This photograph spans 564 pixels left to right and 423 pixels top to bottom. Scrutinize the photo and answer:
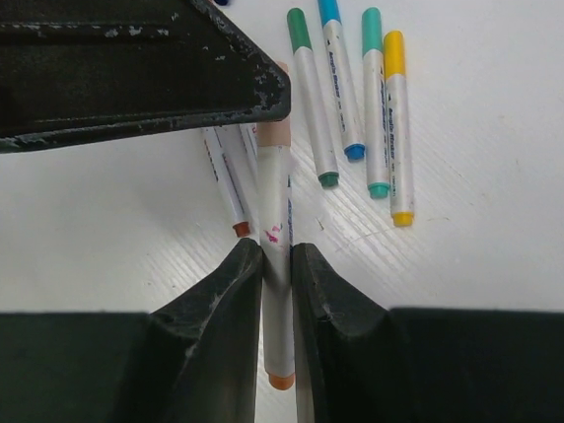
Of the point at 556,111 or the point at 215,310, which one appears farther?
the point at 556,111

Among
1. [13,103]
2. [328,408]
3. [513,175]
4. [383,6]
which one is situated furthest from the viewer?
[383,6]

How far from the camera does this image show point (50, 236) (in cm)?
27.0

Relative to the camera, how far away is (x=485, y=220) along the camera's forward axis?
22.2 cm

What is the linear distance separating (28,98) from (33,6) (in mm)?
20

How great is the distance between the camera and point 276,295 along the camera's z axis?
0.14 metres

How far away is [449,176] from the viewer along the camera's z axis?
9.03 inches

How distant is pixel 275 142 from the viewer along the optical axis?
13.7 centimetres

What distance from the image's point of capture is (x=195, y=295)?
0.296 feet

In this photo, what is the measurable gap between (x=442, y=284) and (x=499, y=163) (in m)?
0.08

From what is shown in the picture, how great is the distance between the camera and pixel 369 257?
0.23 metres

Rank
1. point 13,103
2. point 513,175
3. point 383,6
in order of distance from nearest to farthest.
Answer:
point 13,103
point 513,175
point 383,6

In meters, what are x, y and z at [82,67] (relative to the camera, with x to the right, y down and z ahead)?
(-0.047, -0.034, 0.090)

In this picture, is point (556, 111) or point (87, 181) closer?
point (556, 111)

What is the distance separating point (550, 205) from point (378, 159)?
0.10m

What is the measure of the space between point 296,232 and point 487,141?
0.13 m

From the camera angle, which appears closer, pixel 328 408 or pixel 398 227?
pixel 328 408

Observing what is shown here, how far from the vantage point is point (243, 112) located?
0.350 ft

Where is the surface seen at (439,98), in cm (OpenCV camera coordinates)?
(9.8, -7.1, 23.7)

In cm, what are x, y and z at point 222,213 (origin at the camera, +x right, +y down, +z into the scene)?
(-3.8, 0.1, 25.0)

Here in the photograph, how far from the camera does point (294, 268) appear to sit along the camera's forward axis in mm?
123

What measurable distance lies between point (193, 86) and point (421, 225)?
0.561 ft

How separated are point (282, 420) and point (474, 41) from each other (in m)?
0.26
